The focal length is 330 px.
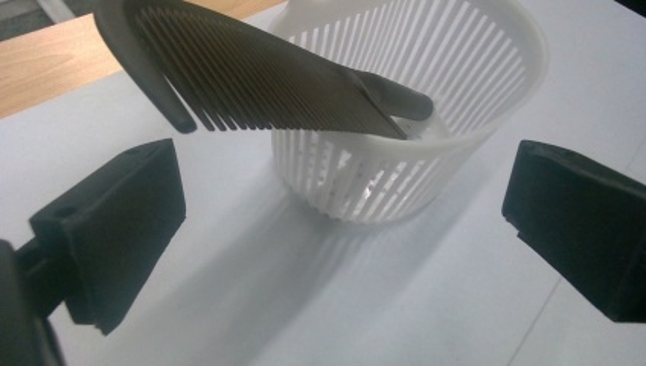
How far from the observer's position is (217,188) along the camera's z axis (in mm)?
199

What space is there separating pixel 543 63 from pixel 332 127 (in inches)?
4.26

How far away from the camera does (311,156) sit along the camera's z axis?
14.9 cm

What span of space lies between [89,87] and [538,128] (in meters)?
0.335

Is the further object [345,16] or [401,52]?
[401,52]

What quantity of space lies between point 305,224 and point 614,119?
0.286 metres

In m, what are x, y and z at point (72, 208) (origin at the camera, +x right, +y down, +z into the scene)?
(-0.044, 0.004, 0.057)

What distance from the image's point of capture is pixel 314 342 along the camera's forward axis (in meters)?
0.165

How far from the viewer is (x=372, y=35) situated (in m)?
0.191

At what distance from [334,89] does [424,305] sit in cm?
12.9

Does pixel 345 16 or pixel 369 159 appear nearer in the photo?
pixel 369 159

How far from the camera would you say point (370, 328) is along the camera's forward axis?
0.565 feet

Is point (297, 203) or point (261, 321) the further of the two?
point (297, 203)

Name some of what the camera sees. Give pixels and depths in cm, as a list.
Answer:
- white slotted basket [427, 145]: 11.8 cm
- dark plastic comb [259, 80]: 9.2 cm

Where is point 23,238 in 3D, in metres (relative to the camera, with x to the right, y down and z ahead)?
(-0.154, 0.028, 0.169)

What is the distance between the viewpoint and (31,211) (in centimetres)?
17.7

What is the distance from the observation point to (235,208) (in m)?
0.195

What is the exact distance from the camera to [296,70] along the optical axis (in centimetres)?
11.0
